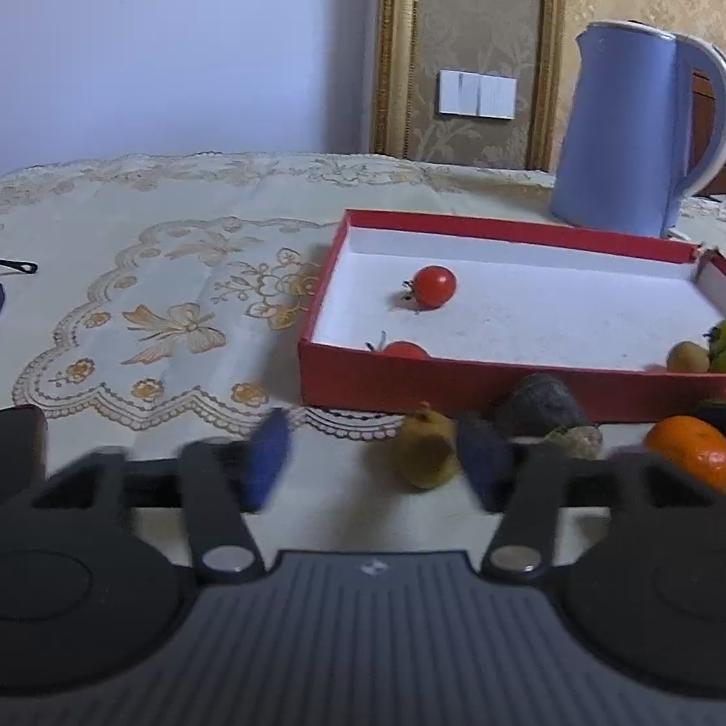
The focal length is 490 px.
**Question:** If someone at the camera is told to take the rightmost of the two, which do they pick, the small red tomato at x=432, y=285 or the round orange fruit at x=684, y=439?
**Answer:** the round orange fruit

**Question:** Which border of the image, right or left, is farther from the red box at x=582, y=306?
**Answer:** left

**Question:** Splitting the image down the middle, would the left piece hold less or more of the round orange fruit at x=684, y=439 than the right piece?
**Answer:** less

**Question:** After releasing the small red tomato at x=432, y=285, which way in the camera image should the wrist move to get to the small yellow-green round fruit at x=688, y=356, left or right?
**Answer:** right

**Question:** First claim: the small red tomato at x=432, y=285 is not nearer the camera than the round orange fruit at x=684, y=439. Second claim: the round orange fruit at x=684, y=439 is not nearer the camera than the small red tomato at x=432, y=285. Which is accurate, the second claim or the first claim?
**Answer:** the first claim

